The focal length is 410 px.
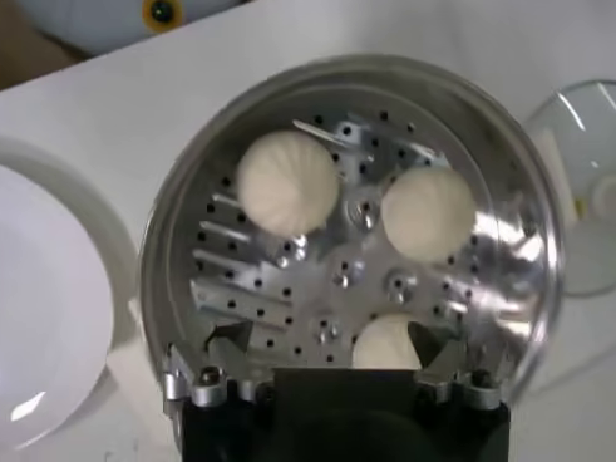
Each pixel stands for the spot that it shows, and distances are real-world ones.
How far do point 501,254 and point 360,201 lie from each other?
13.0 centimetres

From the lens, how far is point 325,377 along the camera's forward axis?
16.2 centimetres

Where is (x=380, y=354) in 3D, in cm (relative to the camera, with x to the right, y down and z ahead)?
(5.7, 9.7, 32.0)

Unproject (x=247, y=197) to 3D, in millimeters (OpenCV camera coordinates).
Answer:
(-42, -23, 289)

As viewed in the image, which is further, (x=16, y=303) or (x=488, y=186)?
(x=16, y=303)

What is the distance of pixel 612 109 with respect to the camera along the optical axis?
1.774 ft

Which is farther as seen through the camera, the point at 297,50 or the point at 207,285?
the point at 297,50

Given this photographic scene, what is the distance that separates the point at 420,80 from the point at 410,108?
0.199 ft

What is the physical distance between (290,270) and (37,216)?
10.57 inches

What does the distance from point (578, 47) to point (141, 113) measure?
543mm

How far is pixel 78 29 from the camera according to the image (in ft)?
2.839

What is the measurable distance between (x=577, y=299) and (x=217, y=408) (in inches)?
23.39

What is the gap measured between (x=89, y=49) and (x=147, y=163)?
0.632 meters

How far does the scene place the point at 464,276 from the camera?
0.361 metres

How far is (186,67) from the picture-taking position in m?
0.436

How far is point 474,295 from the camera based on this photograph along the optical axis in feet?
1.192

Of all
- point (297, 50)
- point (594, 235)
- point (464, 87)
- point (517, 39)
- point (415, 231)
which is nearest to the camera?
point (464, 87)

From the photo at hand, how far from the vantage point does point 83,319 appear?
434mm

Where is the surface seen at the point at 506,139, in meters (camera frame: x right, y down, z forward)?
(0.136, -0.062, 0.279)

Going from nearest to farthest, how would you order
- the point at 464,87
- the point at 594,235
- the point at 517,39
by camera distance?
the point at 464,87, the point at 517,39, the point at 594,235

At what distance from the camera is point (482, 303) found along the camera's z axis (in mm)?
362

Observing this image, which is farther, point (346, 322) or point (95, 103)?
point (95, 103)

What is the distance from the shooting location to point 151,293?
0.845 ft
